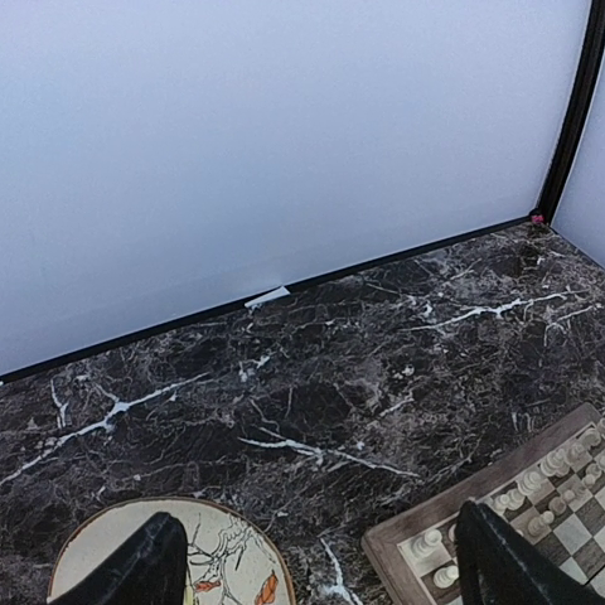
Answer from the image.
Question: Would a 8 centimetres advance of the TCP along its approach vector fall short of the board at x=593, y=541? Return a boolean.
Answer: True

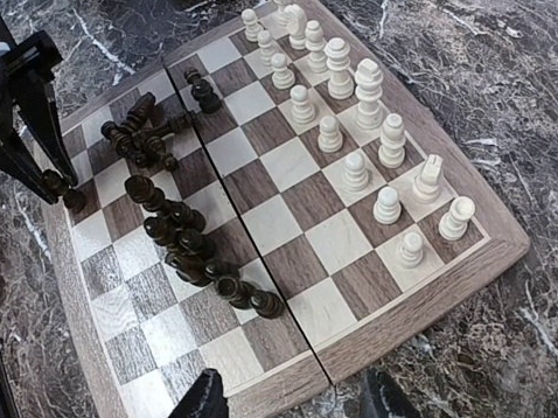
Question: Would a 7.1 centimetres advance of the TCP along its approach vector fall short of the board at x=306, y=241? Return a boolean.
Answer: True

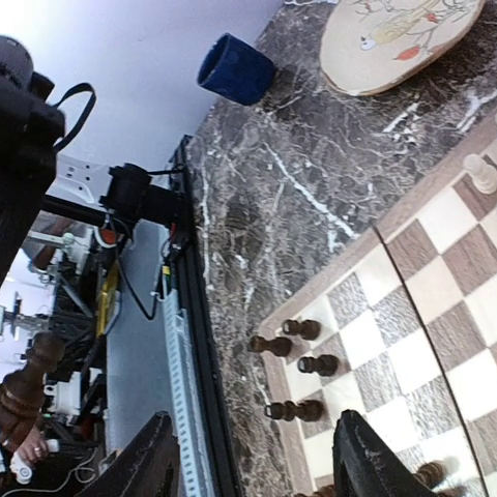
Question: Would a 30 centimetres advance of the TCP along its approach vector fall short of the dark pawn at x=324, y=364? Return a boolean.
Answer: False

